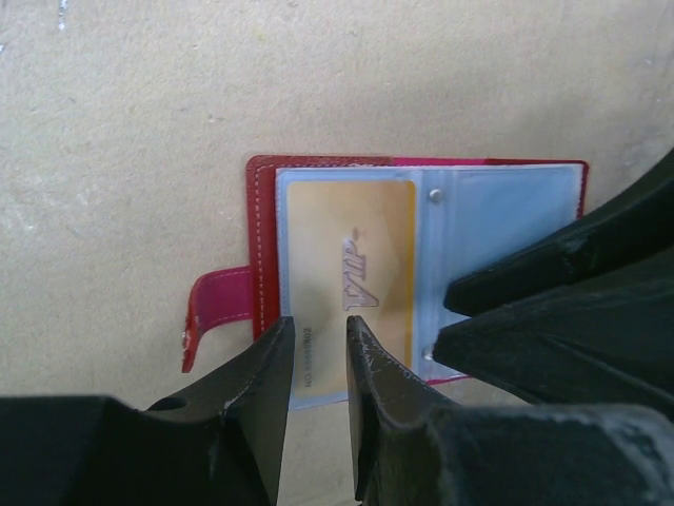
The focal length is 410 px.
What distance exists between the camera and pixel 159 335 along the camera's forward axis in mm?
154

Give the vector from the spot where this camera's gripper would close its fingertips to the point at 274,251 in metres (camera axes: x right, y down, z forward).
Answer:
(-0.018, -0.027, 0.010)

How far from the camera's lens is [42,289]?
0.458ft

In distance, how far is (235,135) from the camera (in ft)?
0.491

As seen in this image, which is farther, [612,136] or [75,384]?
[612,136]

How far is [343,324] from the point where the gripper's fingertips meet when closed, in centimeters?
2.2

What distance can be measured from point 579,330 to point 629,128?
144mm

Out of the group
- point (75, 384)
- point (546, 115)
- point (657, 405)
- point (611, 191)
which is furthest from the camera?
point (611, 191)

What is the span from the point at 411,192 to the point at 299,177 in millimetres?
47

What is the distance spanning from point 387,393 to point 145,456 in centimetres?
4.9

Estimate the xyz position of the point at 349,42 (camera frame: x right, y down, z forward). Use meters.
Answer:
(0.003, -0.082, 0.156)

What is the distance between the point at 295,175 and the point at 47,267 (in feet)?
0.298

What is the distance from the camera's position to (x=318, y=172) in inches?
6.04

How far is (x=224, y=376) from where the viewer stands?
0.089 metres

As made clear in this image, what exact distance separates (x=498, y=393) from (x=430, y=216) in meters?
0.106

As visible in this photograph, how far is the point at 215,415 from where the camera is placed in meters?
0.062

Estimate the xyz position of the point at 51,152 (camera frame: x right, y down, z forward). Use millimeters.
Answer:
(-96, -34, 133)

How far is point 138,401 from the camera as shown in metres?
0.157

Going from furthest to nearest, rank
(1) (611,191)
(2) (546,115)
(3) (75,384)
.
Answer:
(1) (611,191), (2) (546,115), (3) (75,384)

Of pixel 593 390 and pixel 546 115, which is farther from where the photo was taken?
pixel 546 115

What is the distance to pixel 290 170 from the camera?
0.150m

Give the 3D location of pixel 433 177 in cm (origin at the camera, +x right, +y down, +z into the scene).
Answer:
(3.8, -3.3, 17.1)

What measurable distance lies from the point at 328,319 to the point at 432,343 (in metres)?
0.051

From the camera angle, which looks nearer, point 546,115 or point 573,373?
point 573,373

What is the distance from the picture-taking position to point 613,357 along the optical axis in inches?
4.54

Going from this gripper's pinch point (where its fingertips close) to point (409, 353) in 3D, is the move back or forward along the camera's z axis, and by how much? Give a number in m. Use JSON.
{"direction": "forward", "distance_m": 0.033}

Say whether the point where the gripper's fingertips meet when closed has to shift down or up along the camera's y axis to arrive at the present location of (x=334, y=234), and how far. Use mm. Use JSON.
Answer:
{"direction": "up", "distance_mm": 33}
